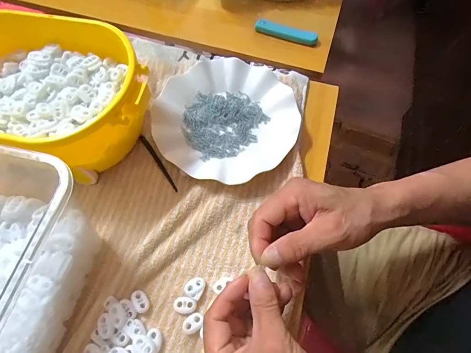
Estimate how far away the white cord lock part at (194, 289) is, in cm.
32.4
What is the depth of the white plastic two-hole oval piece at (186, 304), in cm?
31.6
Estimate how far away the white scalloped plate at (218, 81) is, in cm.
40.9
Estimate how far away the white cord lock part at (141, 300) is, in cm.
31.5
